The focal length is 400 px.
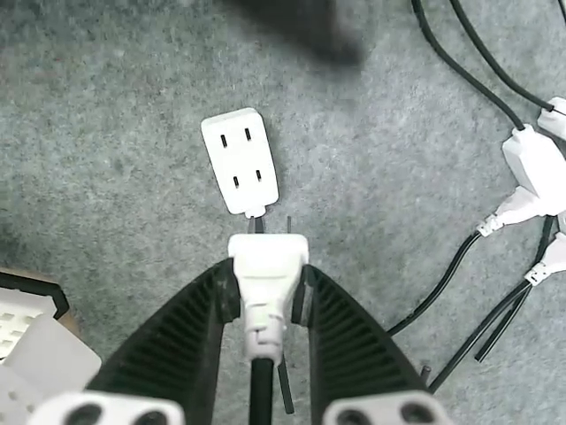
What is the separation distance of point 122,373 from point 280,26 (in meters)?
0.181

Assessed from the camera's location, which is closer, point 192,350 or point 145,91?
point 192,350

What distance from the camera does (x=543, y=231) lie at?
0.282 meters

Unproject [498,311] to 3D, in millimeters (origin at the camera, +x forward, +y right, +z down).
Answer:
(290, 149, 71)

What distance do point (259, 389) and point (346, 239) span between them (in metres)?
0.152

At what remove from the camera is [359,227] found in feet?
0.817

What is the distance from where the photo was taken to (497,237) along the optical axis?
0.902 ft

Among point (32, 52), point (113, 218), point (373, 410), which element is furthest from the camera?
point (113, 218)

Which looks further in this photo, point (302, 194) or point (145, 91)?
point (302, 194)

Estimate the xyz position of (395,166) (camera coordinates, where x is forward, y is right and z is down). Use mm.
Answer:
(242, 63, -28)

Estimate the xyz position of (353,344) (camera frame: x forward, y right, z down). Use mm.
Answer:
(94, 14, 31)

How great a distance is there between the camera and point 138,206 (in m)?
0.216

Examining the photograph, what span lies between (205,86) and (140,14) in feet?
0.141

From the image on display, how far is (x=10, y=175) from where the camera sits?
19.8 cm

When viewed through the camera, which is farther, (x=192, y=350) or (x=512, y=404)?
(x=512, y=404)

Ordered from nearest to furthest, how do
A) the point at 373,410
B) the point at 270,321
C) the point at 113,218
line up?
1. the point at 373,410
2. the point at 270,321
3. the point at 113,218

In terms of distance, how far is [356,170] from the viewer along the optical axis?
0.237 meters

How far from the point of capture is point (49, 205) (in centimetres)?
20.6

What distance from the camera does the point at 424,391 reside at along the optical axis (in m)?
0.078

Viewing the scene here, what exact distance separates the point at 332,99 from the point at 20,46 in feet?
0.502

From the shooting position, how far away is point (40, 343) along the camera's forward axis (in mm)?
185

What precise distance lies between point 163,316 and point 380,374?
5.3cm

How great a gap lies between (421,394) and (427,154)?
0.191 metres
